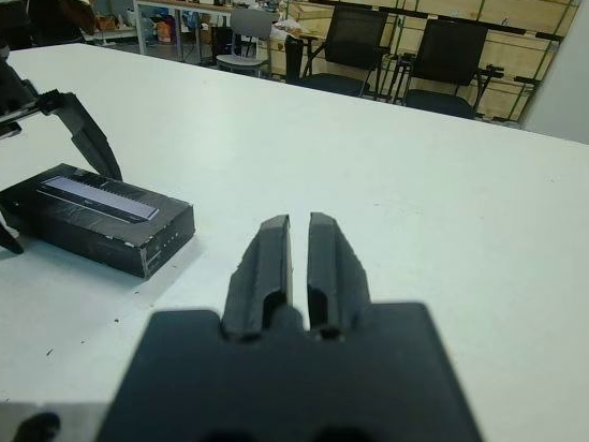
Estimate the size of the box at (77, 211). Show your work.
Physical span ≈ 12.7 cm
Endpoints: (7, 188), (183, 246)
Apparent span = √((183 − 7)² + (246 − 188)²) = 185 px
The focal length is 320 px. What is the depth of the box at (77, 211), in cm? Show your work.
Distance from the camera = focal length × physical span ÷ apparent span = 320 × 12.7 ÷ 185 = 22.0 cm
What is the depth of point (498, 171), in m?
0.418
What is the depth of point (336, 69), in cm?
277.7
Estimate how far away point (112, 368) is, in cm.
15.5
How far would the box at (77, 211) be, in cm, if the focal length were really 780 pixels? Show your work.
Distance from the camera = focal length × physical span ÷ apparent span = 780 × 12.7 ÷ 185 = 53.5 cm
